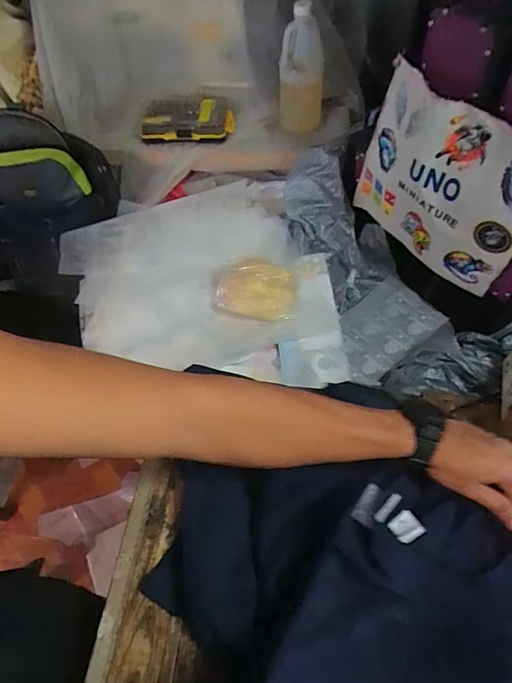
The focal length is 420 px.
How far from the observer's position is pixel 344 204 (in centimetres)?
80.8

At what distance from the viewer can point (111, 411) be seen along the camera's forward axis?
0.256 m

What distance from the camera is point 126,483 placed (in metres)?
1.300

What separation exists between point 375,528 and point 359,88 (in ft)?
4.366

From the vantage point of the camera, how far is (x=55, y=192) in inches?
36.88

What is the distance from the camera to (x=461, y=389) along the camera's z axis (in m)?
0.671

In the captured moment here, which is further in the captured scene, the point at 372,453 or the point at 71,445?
the point at 372,453

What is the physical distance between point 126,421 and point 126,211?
2.815 feet

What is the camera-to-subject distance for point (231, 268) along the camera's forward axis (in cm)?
84.8

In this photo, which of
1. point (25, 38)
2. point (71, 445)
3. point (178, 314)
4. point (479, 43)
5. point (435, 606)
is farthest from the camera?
point (25, 38)

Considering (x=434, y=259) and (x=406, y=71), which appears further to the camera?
(x=434, y=259)

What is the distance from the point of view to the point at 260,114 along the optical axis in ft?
3.019

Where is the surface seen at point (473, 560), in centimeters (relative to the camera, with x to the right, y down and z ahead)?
(21.9, 22.1, 42.6)

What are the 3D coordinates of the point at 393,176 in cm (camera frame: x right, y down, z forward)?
(21.9, -26.2, 67.3)

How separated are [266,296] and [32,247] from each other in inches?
24.17

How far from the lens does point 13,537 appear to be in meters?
1.234

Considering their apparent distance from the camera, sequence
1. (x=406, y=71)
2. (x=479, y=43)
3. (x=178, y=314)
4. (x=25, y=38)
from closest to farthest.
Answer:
(x=479, y=43)
(x=406, y=71)
(x=178, y=314)
(x=25, y=38)

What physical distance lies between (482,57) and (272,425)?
502 mm

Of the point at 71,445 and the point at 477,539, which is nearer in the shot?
the point at 71,445

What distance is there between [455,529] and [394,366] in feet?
1.105

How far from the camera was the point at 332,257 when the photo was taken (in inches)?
34.37

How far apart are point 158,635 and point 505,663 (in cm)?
37.5

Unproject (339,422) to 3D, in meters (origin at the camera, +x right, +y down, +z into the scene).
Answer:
(0.075, 0.072, 0.380)
